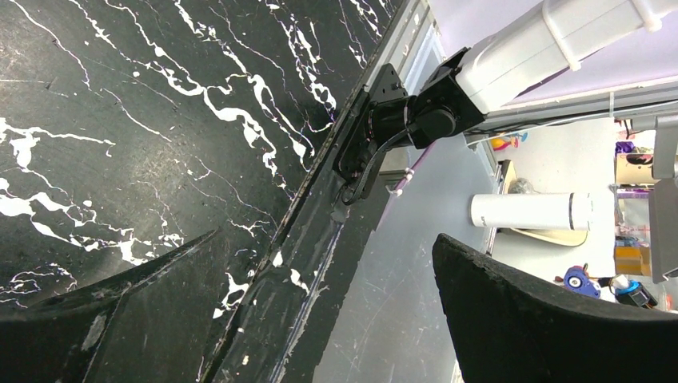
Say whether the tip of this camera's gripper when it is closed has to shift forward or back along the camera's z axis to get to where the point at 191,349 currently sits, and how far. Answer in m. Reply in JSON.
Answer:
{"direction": "back", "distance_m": 0.037}

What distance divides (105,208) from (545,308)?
253 millimetres

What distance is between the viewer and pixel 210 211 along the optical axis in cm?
28.7

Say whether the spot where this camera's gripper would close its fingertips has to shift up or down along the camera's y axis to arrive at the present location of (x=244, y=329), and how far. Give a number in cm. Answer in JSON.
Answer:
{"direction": "down", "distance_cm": 10.3}

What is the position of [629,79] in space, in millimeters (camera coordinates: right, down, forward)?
(498, -194, 573)

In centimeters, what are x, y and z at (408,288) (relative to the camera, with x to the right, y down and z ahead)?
(11.8, 14.5, 53.3)

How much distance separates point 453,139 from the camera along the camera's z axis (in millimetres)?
685

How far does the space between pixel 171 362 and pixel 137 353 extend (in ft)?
0.07

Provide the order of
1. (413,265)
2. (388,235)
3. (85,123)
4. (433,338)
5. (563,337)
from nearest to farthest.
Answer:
(563,337) → (85,123) → (388,235) → (413,265) → (433,338)

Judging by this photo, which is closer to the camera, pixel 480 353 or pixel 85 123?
pixel 480 353

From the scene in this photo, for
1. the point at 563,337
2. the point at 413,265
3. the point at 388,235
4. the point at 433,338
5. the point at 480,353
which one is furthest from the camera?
the point at 433,338

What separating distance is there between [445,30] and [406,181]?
321 mm

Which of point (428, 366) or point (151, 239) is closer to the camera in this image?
point (151, 239)

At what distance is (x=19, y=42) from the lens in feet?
0.65

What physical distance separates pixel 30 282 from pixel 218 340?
0.14 metres

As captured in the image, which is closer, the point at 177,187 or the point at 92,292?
the point at 92,292

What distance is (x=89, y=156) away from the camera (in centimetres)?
22.3

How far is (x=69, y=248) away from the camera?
0.702 feet

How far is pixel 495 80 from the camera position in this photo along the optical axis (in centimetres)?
33.4

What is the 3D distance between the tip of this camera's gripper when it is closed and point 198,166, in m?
0.17

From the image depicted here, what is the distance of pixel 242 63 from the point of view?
1.033 feet

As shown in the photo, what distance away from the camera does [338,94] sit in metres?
0.42

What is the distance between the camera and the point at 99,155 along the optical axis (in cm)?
22.7

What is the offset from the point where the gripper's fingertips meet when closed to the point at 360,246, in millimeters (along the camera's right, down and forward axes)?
(37, 46, 288)

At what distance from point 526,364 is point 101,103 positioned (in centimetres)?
26.9

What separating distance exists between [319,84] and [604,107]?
520 millimetres

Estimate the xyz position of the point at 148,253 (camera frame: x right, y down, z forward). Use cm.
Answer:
(-13.4, 4.3, 24.9)
